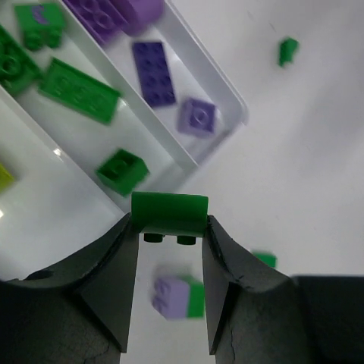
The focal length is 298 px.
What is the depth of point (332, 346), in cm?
2.9
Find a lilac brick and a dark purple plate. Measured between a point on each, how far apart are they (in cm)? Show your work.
Lilac brick: at (198, 117), depth ≈ 29.2 cm
Dark purple plate: at (155, 72), depth ≈ 28.5 cm
Offset across the image ≈ 5.9 cm
Depth offset = 29.2 - 28.5 = 0.7 cm
Distance = sqrt(offset across the image^2 + depth offset^2) = sqrt(5.9^2 + 0.7^2) = 5.9 cm
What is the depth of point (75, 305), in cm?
6.1
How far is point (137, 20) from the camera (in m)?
0.257
